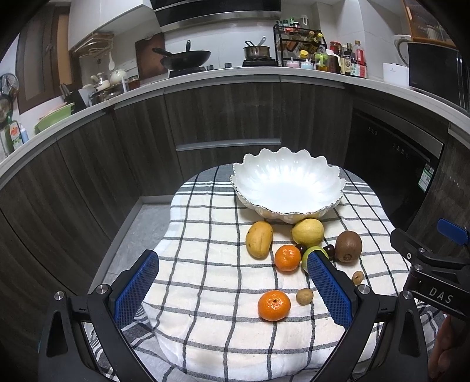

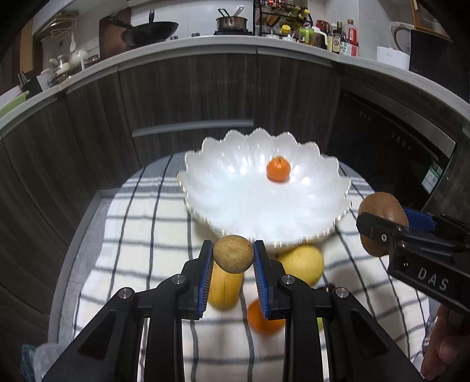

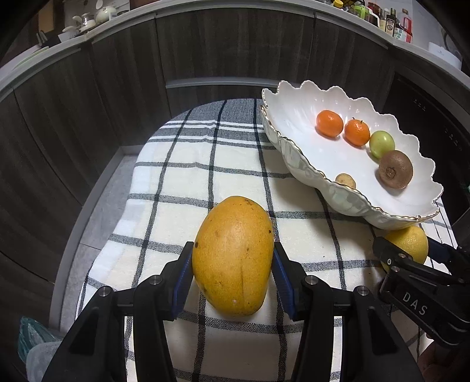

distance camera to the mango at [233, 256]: 3.5 inches
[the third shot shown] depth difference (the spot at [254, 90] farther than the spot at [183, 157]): 16.1 inches
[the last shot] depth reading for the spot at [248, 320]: 4.5 inches
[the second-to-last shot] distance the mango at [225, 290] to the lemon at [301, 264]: 3.5 inches
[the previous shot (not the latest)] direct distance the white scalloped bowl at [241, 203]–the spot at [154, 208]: 6.2 inches
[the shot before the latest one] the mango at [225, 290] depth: 7.1 inches
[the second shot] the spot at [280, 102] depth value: 27.4 inches
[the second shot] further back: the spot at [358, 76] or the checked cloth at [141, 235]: The spot at [358, 76]
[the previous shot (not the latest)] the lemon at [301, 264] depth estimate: 7.1 inches
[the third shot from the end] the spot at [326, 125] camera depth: 32.3 inches
